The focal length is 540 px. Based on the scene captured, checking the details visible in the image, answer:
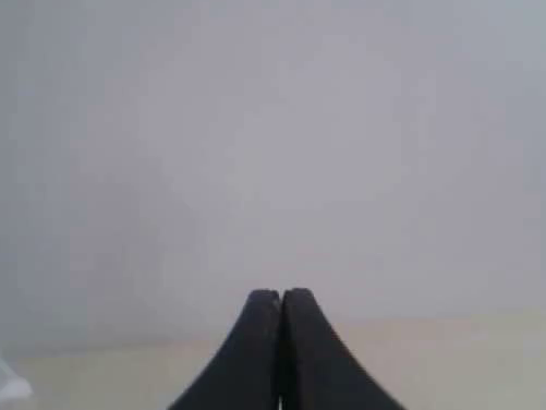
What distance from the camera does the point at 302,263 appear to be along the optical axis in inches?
26.87

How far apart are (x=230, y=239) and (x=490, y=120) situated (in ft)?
1.12

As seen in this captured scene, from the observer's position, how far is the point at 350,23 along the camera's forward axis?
1.913 ft

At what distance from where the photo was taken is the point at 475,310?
27.24 inches

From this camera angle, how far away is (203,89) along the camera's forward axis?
62.0cm

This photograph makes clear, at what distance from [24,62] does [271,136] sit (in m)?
0.31

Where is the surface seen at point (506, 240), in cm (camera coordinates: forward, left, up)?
(65.8, -28.4, -4.3)

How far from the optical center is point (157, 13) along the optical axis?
0.61 metres

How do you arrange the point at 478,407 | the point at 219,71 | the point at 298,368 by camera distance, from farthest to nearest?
the point at 219,71 → the point at 478,407 → the point at 298,368

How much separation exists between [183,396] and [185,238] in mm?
621

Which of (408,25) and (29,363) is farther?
(29,363)

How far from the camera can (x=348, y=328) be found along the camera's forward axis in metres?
0.68

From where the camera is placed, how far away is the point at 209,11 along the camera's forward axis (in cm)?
58.9

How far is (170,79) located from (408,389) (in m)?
0.43

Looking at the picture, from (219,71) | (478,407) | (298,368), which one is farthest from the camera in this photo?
(219,71)

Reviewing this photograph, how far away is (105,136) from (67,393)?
0.964ft

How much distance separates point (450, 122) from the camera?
0.61 m

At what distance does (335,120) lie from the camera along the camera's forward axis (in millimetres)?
619

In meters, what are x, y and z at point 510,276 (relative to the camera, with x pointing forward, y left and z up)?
(0.674, -0.295, -0.088)

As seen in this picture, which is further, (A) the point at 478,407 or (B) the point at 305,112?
(B) the point at 305,112

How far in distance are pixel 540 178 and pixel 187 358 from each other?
46.4cm

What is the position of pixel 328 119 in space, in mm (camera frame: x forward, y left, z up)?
(619, -65, 99)
